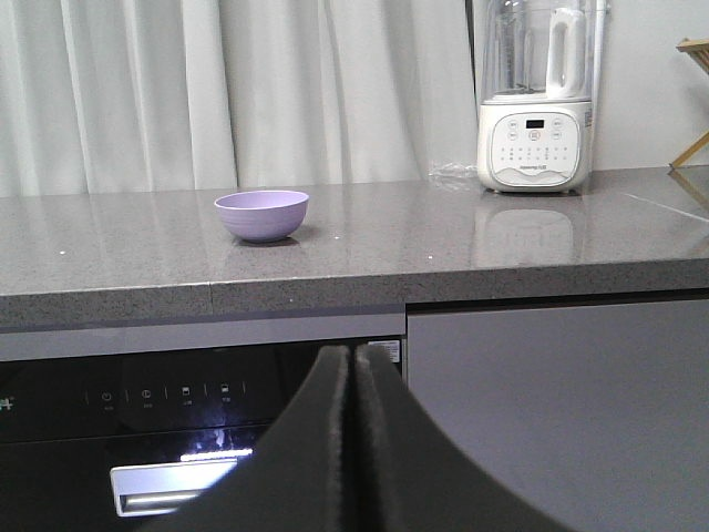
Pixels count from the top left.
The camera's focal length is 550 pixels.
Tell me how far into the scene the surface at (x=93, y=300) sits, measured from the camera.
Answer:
614 mm
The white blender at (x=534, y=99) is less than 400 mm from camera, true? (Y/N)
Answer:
N
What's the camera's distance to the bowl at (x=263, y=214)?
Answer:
722 mm
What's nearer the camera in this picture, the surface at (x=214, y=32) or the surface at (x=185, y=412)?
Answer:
the surface at (x=185, y=412)
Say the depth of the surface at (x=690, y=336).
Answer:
694 mm
